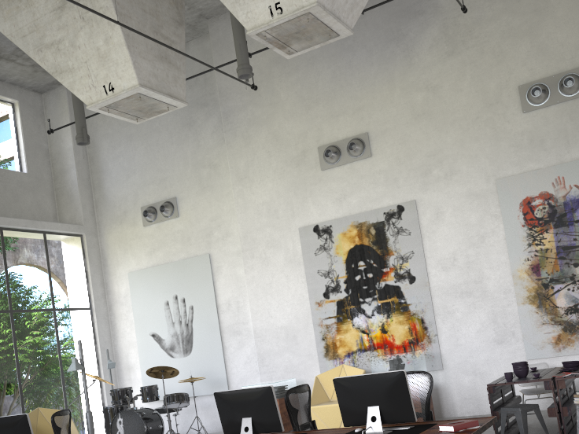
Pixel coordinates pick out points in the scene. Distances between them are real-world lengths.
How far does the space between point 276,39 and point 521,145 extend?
4456 mm

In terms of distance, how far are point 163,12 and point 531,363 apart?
8281mm

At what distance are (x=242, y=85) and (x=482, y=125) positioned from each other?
4.95 meters

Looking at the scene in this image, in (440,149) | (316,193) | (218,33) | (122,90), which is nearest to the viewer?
(122,90)

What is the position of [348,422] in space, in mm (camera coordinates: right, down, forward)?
(549, 1911, 6279)

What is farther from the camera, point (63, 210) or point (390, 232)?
point (63, 210)

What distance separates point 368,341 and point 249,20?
5974 millimetres

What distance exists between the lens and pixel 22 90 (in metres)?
16.6

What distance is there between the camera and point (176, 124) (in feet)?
51.4

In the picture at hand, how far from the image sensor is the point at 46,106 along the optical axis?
17.1 m

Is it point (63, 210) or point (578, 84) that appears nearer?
point (578, 84)

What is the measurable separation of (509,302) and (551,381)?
3.33 metres

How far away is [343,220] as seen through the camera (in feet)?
42.6

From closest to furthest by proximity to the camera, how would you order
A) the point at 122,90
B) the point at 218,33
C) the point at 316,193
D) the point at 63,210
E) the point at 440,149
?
1. the point at 122,90
2. the point at 440,149
3. the point at 316,193
4. the point at 218,33
5. the point at 63,210

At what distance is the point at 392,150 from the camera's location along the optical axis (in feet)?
41.6

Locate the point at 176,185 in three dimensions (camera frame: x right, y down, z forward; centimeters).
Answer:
(-252, -68, 1552)

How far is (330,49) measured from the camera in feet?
44.2

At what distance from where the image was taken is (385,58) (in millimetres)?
12930

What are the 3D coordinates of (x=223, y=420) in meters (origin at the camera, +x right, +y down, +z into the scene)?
(-0.67, 2.08, 6.90)

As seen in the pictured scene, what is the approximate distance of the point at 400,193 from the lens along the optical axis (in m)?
12.5

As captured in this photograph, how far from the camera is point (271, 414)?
6617 mm

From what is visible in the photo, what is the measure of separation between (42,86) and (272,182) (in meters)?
6.71
